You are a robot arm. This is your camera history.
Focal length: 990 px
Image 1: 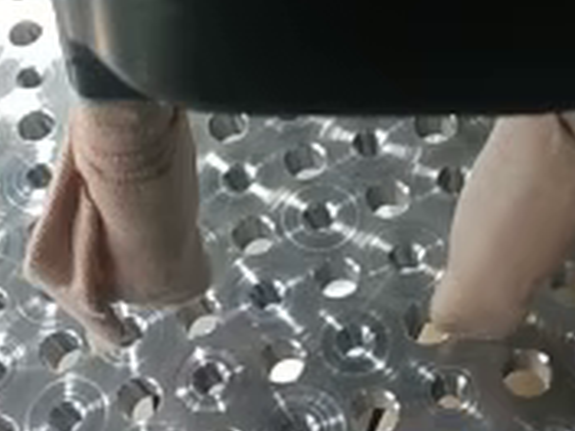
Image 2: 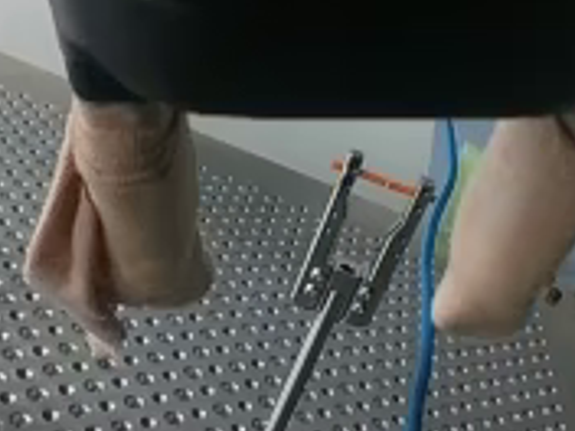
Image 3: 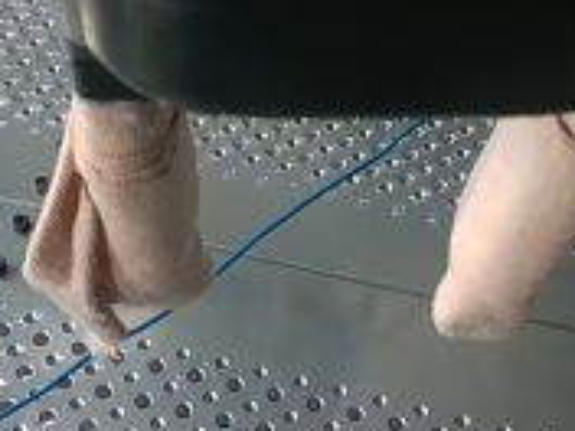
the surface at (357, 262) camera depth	53.7 centimetres
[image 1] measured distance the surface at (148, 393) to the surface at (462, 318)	6.2 centimetres
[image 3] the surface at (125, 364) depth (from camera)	48.6 centimetres
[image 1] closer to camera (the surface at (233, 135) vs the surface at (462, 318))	the surface at (462, 318)
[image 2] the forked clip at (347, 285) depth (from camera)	37.3 centimetres
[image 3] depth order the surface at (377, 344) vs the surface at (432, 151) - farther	the surface at (432, 151)
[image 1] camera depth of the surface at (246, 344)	19.1 centimetres
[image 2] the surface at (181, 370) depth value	49.8 centimetres
